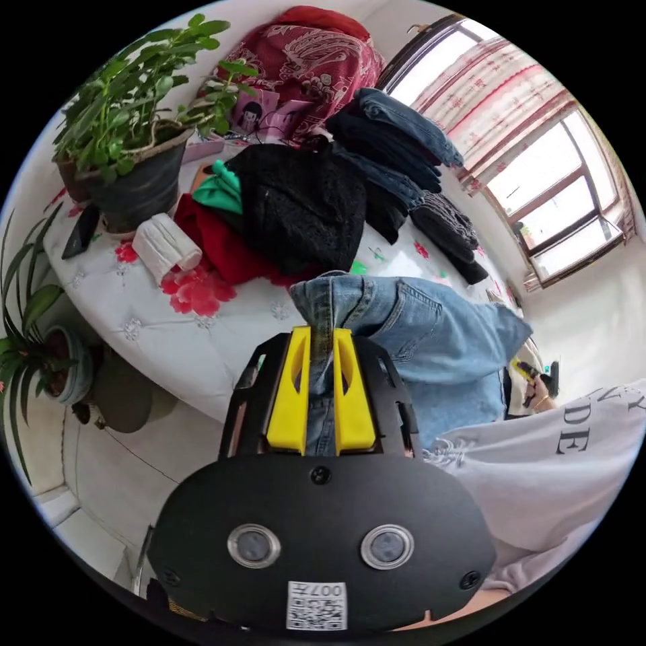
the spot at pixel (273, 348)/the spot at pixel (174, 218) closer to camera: spot at pixel (273, 348)
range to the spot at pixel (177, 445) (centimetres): 62.2
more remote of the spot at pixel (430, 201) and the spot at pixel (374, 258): spot at pixel (430, 201)
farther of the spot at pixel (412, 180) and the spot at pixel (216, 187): spot at pixel (412, 180)
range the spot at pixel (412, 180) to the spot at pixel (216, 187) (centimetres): 52.6
